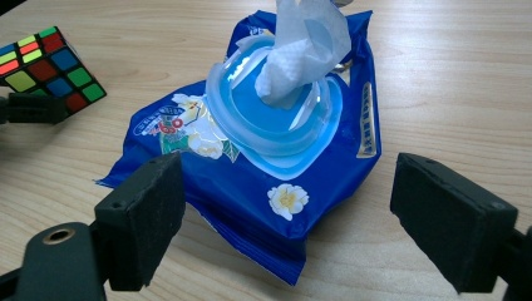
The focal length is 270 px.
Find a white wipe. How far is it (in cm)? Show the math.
Location: (304, 44)
Edge pixels: (274, 45), (340, 61)
Apparent size = sqrt((340 - 274)**2 + (61 - 45)**2) = 68 px
Real size ~ 4.1 cm
Depth = focal length * real size / apparent size = 270 * 4.1 / 68 = 16.3 cm
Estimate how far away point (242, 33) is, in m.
0.226
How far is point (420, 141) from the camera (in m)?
0.182
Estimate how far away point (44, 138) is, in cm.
24.8
